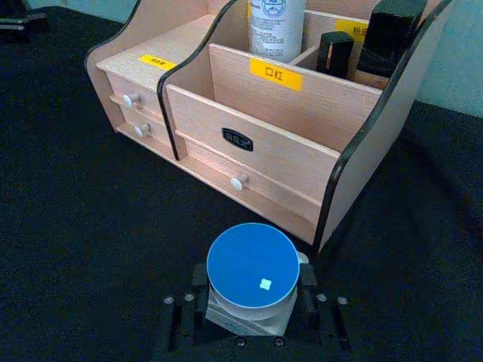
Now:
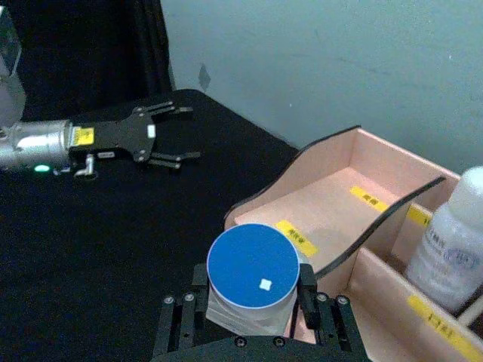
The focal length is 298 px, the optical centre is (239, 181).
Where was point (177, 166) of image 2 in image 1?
[20, 28]
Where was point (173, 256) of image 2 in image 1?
[56, 136]
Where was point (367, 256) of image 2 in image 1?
[215, 46]
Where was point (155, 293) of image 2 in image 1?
[41, 166]
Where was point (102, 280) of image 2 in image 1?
out of view
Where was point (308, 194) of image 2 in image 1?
[169, 36]
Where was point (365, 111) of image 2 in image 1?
out of view
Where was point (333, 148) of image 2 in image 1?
out of view
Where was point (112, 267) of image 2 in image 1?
out of view
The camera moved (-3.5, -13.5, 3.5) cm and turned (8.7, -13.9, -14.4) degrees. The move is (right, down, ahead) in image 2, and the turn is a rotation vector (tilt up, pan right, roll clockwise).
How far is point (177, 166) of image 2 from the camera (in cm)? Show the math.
In image 1: (20, 28)
Lens distortion: small
Without the rotation = (20, 28) rotated by (-8.7, 13.9, 14.4) degrees = (156, 63)
Parallax in y = 63 - 166 = -103 px
Pixels from centre = 63 - 181 = -118 px
Depth = (focal length * move down - pixels from centre * move ahead) / parallax = (298 * (-13.5) - (-118) * 3.5) / (-103) = (-4023 - (-413)) / (-103) = -3610 / (-103) = 35.0 cm
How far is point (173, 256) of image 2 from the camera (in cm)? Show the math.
In image 1: (56, 136)
Lens distortion: small
Without the rotation = (56, 136) rotated by (-8.7, 13.9, 14.4) degrees = (155, 153)
Parallax in y = 153 - 256 = -103 px
Pixels from centre = 153 - 181 = -28 px
Depth = (focal length * move down - pixels from centre * move ahead) / parallax = (298 * (-13.5) - (-28) * 3.5) / (-103) = (-4023 - (-98)) / (-103) = -3925 / (-103) = 38.1 cm
